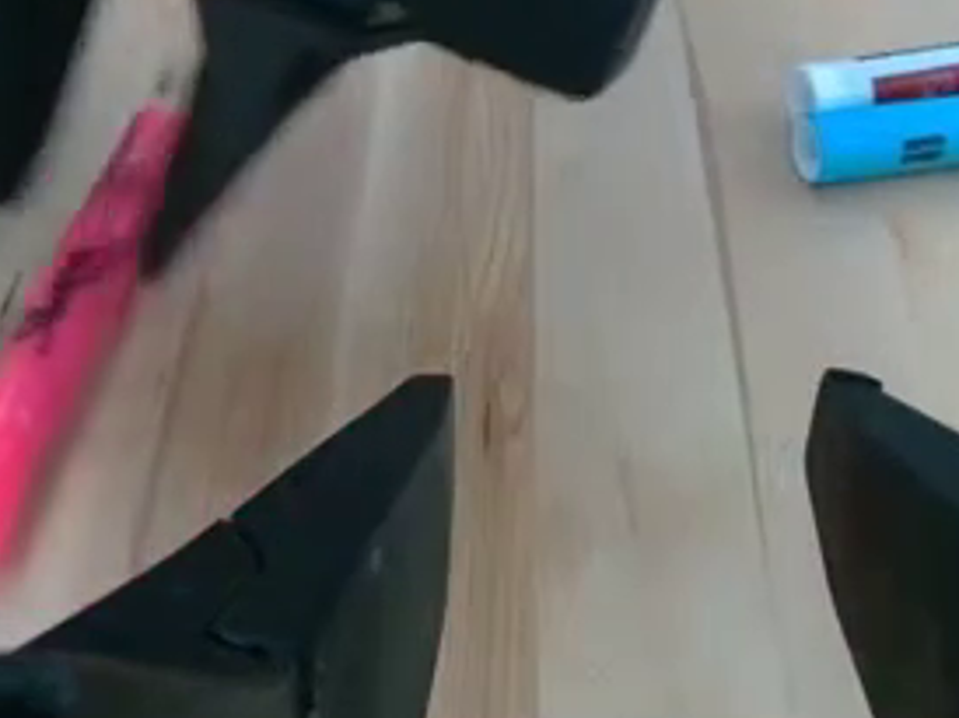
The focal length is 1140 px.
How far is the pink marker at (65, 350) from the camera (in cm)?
23.6
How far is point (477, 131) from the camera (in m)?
0.300
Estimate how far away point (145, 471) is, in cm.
22.7
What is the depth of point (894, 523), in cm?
8.6
